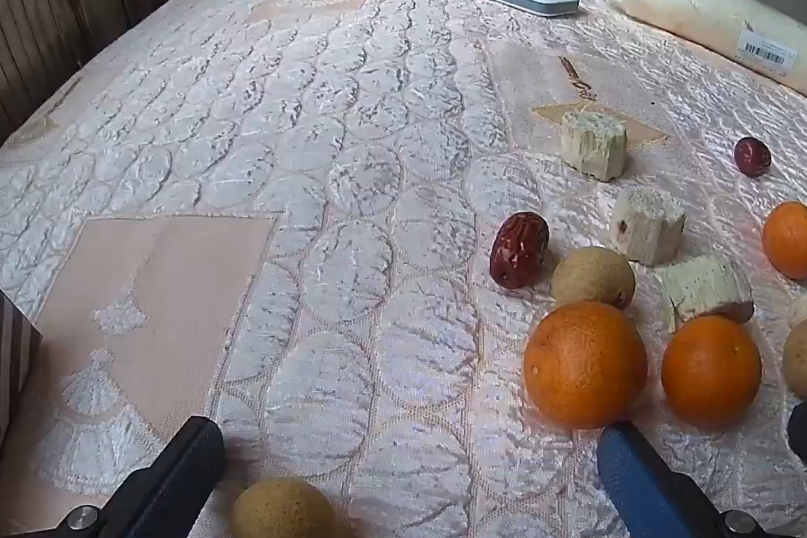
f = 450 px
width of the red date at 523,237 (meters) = 0.016
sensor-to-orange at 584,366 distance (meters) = 0.098
